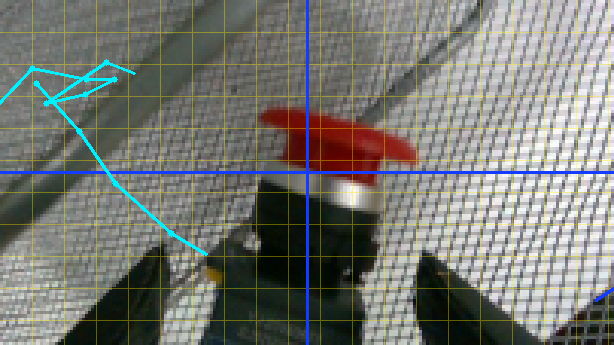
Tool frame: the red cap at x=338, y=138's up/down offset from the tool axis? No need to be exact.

Up 1 inch

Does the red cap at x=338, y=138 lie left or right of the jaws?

Right

